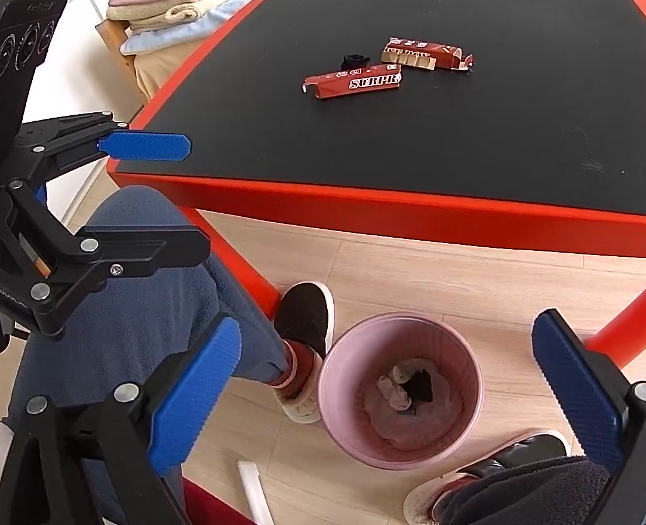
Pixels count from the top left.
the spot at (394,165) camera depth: 25.9 cm.
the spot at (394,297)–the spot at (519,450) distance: 37.9 cm.
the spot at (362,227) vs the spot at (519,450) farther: The spot at (519,450).
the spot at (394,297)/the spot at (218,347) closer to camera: The spot at (218,347).
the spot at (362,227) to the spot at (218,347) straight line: 19.6 cm.
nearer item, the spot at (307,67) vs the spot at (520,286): The spot at (307,67).
